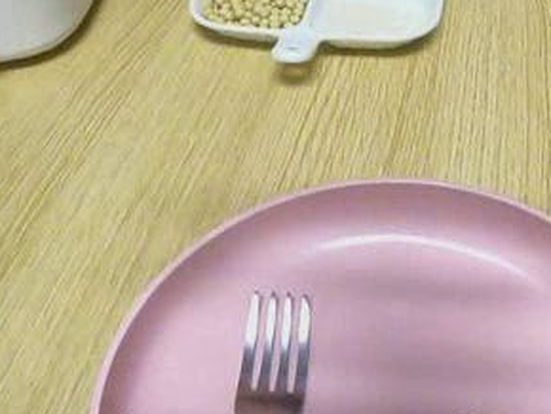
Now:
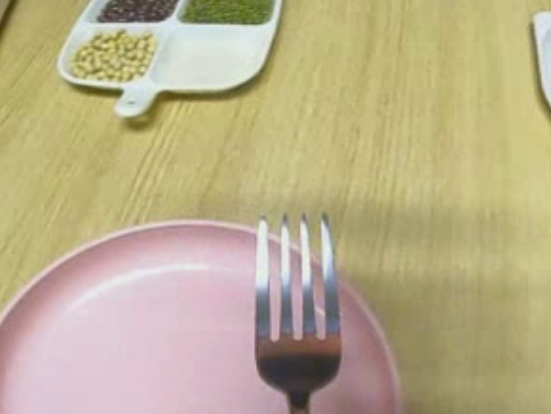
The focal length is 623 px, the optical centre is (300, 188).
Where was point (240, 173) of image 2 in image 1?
[429, 135]
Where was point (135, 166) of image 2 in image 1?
[296, 124]
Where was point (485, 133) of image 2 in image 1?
out of view
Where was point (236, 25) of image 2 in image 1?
out of view
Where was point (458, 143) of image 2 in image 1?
out of view
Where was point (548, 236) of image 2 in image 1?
out of view
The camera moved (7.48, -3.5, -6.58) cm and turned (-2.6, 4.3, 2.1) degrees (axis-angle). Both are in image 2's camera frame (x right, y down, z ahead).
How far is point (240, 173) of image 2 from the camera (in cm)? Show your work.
Same point in image 1: (429, 135)
Lens distortion: too large to triangulate
Depth by eye ≈ 36.5 cm
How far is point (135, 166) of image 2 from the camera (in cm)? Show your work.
Same point in image 1: (296, 124)
Lens distortion: too large to triangulate
Depth by eye ≈ 37.2 cm
